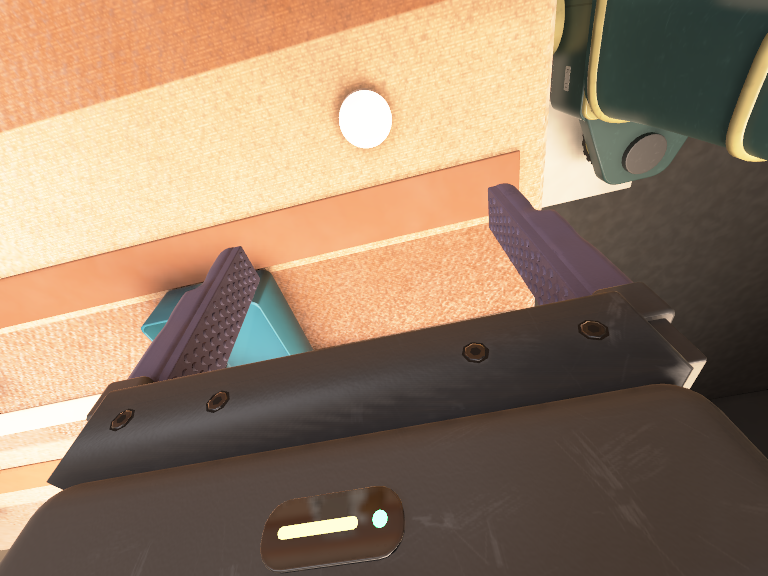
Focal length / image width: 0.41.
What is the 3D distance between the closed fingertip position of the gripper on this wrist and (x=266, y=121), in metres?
0.197

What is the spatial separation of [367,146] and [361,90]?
0.139 ft

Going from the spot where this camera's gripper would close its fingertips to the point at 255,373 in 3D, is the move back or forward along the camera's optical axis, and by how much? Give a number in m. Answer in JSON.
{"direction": "back", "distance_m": 0.083}

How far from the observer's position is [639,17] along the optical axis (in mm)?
587

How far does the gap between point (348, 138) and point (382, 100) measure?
4.1 centimetres

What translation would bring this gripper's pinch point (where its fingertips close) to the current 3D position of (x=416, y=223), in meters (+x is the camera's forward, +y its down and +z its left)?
(0.193, -0.044, -0.042)

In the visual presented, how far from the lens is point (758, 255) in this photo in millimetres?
1396

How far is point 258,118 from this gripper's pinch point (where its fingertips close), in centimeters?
20.0

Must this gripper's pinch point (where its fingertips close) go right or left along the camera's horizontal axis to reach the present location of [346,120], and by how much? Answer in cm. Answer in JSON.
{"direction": "left", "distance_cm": 2.3}

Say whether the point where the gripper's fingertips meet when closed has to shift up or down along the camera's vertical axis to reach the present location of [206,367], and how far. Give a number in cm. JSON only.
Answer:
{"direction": "down", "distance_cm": 5.0}

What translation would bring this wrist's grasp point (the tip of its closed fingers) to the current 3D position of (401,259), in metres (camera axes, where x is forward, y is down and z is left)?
(0.223, -0.009, -0.028)

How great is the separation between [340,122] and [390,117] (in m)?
0.042

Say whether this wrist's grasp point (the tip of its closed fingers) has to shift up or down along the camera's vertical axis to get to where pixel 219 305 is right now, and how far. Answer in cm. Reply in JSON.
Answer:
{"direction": "down", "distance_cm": 3.0}

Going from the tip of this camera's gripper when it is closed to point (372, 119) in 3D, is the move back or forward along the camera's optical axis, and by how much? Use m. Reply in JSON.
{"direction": "forward", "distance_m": 0.124}

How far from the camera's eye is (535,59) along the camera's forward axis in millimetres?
264

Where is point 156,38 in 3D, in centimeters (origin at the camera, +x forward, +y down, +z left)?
(24.2, -18.3, 16.7)

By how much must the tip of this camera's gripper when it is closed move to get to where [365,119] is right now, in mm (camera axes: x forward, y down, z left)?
(124, -116, 7)

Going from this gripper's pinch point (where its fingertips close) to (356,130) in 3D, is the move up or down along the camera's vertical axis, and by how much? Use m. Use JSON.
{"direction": "up", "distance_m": 0.110}

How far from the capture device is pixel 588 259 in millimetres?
90

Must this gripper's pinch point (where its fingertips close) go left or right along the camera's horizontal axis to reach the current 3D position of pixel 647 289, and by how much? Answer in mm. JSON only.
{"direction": "right", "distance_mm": 69}
